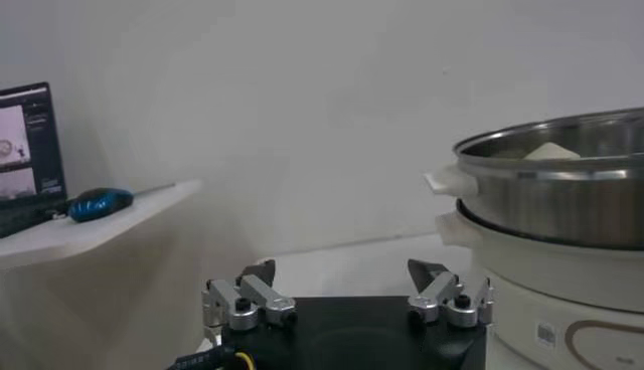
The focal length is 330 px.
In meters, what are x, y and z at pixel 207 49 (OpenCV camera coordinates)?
(-0.244, -0.287, 0.682)

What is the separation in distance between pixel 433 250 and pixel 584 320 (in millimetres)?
353

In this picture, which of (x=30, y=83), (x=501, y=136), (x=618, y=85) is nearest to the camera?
(x=501, y=136)

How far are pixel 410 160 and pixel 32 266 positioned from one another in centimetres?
99.0

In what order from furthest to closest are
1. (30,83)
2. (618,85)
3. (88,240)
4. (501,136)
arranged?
(30,83) → (618,85) → (501,136) → (88,240)

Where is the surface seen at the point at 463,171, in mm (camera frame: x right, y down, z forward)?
(153, -18, 365)

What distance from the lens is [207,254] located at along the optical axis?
0.789 metres

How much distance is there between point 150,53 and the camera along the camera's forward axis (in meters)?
0.696

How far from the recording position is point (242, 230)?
0.765m

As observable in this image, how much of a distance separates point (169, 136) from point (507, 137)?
662 mm

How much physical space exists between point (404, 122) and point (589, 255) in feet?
1.480

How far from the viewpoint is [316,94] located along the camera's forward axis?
678 millimetres

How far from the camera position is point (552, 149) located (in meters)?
0.417

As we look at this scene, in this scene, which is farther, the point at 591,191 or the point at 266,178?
the point at 266,178

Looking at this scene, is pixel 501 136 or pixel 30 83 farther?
pixel 30 83

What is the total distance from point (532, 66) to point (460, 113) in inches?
6.03

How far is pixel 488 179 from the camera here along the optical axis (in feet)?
1.067

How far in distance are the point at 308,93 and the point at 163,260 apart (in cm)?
53.5

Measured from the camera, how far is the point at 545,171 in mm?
273

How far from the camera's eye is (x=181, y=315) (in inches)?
32.90

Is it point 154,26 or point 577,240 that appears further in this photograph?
point 154,26

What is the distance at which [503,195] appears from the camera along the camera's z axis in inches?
12.35

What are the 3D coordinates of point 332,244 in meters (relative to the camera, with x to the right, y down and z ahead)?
(0.016, 0.128, 0.747)
